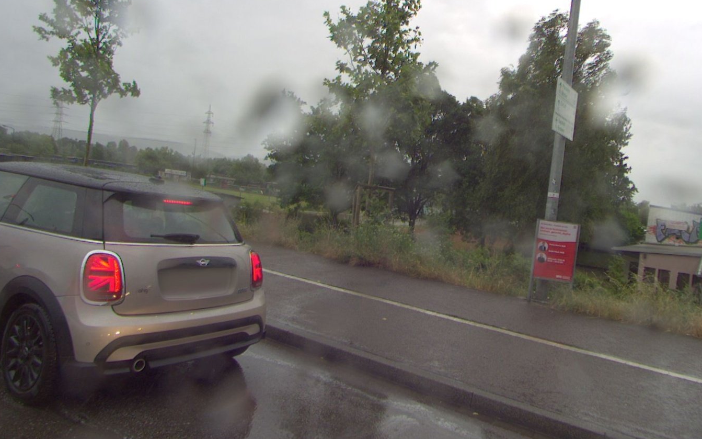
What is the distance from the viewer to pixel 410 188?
4187cm

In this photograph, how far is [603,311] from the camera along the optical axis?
731cm

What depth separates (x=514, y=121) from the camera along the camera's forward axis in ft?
107

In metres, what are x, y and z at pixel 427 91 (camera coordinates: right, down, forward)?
(1.58, -2.51, 10.35)

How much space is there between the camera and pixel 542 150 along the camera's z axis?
116 ft

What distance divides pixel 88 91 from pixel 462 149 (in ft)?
89.7

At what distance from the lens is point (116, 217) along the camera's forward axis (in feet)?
11.4

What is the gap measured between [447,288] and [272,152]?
123 feet

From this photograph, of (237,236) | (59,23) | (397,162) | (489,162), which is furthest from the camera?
(397,162)

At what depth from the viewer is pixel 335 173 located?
1927 inches

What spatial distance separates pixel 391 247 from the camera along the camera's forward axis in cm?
960

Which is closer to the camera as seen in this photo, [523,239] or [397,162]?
[523,239]

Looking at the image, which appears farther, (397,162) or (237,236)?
(397,162)

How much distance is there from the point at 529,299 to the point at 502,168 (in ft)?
82.5

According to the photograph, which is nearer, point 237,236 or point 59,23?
point 237,236

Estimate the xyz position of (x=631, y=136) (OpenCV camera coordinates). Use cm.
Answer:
(2806, -795, 4895)

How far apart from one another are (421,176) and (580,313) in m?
32.9

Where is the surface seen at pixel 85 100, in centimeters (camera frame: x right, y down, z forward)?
(-855, -373, 1755)

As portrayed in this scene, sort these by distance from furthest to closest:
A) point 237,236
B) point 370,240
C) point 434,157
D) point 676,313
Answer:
point 434,157 → point 370,240 → point 676,313 → point 237,236

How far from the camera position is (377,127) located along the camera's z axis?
11.4 meters

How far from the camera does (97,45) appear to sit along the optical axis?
17.9 m

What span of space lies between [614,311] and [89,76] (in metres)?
17.0

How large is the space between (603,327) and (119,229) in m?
5.97
